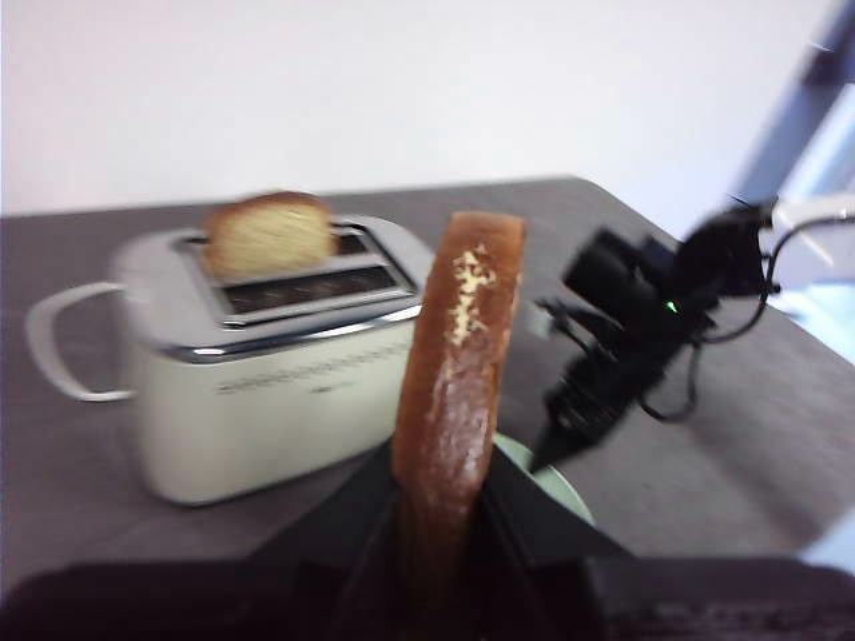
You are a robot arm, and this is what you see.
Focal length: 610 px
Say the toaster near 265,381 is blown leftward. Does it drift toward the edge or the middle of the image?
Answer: The edge.
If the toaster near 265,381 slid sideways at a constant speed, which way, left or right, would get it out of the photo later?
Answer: Right.
